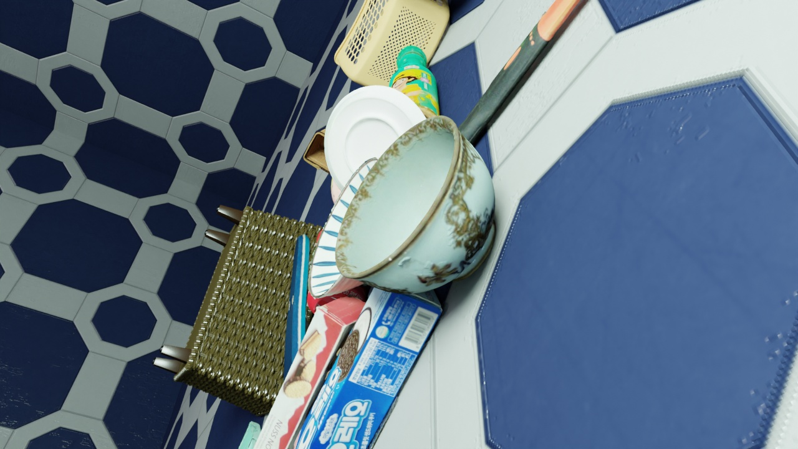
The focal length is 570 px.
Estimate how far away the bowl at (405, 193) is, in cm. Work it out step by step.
Edges: (418, 122), (418, 293)
Physical size ~ 15.0 cm
Apparent size = 293 - 122 = 171 px
Distance from the camera = focal length * physical size / apparent size = 570 * 15.0 / 171 = 50.0 cm
